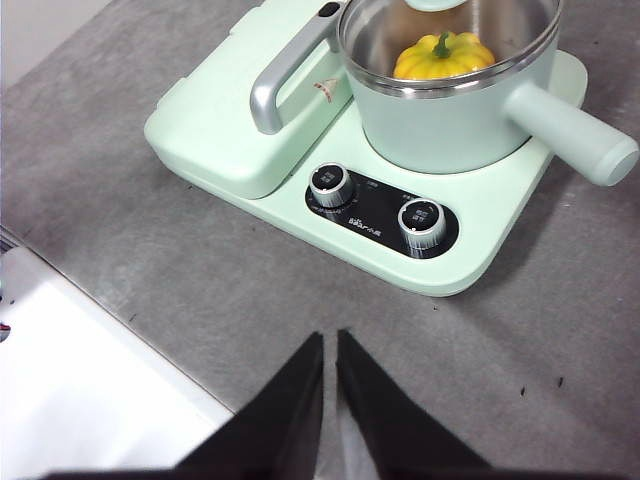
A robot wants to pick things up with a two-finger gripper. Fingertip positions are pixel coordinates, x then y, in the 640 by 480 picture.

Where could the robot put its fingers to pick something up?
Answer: [[322, 159], [344, 222]]

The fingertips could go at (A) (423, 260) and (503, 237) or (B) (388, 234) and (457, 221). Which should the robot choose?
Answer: B

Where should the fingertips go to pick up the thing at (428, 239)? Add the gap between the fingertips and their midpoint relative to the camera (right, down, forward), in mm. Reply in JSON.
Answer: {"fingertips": [[386, 234], [460, 222]], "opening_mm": 54, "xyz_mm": [70, -8, 333]}

